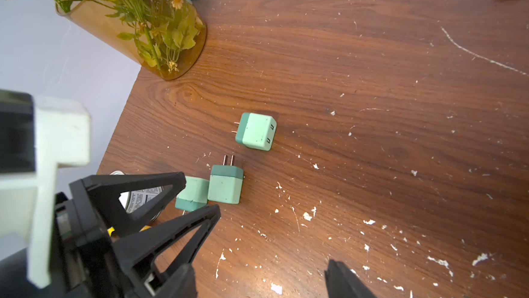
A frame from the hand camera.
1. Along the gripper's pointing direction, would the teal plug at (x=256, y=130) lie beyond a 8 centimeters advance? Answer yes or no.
Yes
